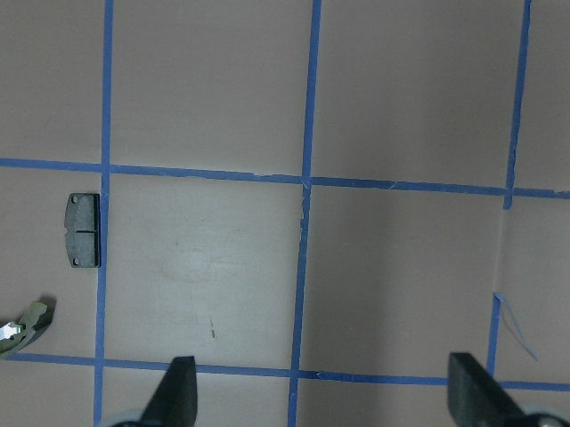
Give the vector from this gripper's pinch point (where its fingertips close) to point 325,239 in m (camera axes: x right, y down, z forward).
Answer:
(0.033, -0.028, 0.336)

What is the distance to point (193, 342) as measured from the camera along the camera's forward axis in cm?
50.6

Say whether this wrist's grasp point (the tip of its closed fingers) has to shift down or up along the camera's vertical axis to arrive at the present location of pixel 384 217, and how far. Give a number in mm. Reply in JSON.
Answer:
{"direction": "up", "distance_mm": 55}

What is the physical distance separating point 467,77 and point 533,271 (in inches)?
9.70

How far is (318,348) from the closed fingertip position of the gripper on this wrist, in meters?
0.36

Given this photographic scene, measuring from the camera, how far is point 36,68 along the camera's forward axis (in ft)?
1.57

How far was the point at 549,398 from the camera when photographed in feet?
1.68

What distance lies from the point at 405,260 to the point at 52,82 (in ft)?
1.53

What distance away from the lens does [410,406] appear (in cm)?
51.3

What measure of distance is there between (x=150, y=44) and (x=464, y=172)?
39.7cm

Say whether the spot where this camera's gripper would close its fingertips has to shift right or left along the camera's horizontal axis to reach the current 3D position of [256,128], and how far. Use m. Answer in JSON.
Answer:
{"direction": "left", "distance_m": 0.048}

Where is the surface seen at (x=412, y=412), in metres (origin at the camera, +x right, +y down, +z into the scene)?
(0.156, 0.246, 0.514)

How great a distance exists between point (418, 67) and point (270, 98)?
17.6 centimetres

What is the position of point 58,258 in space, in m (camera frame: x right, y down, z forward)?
(-0.275, 0.052, 0.496)

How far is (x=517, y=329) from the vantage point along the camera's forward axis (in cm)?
50.6

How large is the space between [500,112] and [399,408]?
380 mm

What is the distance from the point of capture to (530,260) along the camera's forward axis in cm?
49.9

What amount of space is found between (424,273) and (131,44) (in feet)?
1.44

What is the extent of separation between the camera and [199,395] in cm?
51.2

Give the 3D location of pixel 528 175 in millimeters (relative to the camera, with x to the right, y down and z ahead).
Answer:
(287, -47, 491)

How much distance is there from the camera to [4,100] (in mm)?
482

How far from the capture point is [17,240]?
495 millimetres
